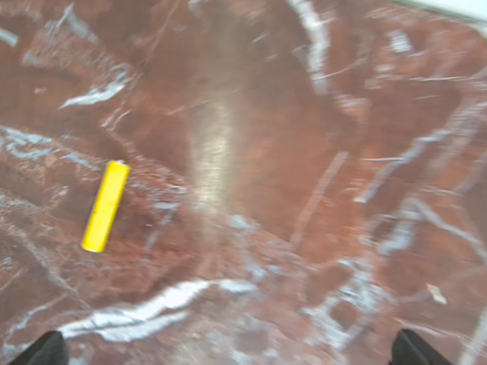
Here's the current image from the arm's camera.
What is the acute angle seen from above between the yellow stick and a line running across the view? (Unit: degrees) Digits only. 71
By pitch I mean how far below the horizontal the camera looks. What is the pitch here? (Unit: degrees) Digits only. 79
